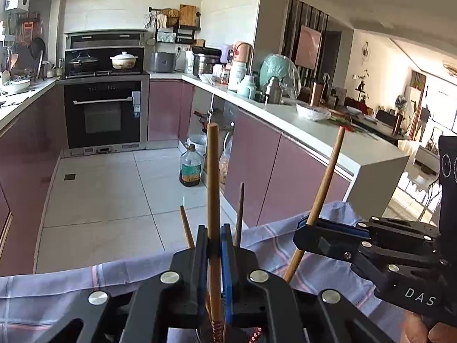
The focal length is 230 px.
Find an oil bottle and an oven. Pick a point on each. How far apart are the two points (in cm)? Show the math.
Oil bottle: pixel (191, 169), depth ≈ 187.4 cm
Oven: pixel (106, 116), depth ≈ 208.9 cm
Difference across the image ≈ 101.6 cm
Depth difference = 208.9 - 187.4 = 21.5 cm
Straight-line distance = sqrt(difference across the image^2 + depth difference^2) = sqrt(101.6^2 + 21.5^2) = 103.8 cm
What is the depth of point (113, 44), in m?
2.143
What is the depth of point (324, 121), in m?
1.173
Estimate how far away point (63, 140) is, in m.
1.985
